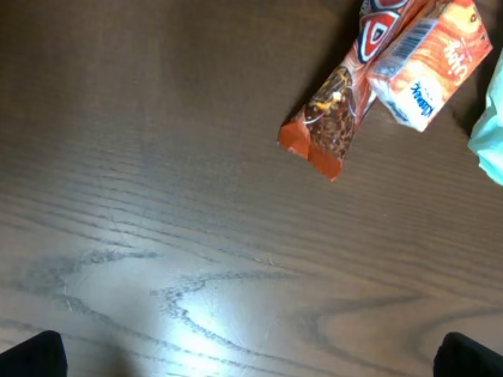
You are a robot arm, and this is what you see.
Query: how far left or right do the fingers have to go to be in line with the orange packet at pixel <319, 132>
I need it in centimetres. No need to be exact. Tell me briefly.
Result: Maybe 5 centimetres to the right.
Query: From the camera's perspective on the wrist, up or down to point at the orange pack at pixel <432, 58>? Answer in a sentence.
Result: That's a move up.
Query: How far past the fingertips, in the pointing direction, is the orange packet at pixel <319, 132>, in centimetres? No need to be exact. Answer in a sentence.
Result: It's 18 centimetres.
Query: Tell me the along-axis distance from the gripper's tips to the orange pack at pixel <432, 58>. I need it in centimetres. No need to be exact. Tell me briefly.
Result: Approx. 18 centimetres.
